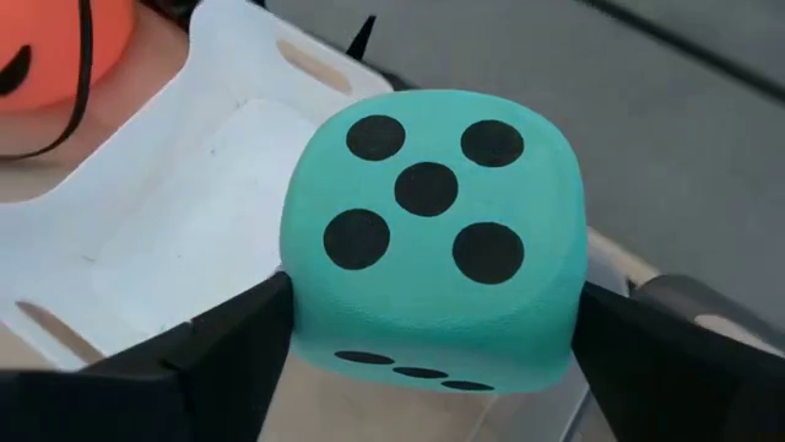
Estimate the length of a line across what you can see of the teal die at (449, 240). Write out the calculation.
True size ≈ 7.2 cm
Edge pixels: (281, 236), (585, 244)
Size in the image = √((585 - 281)² + (244 - 236)²) = 304 px
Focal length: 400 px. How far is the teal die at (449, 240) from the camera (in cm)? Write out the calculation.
Depth = focal length · true size / size in the image = 400 · 7.2 / 304 = 9.5 cm
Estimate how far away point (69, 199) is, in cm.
21.9
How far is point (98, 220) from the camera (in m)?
0.237
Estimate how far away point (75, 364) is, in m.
0.168
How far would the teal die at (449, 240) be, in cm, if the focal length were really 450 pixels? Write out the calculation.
Depth = focal length · true size / size in the image = 450 · 7.2 / 304 = 10.7 cm
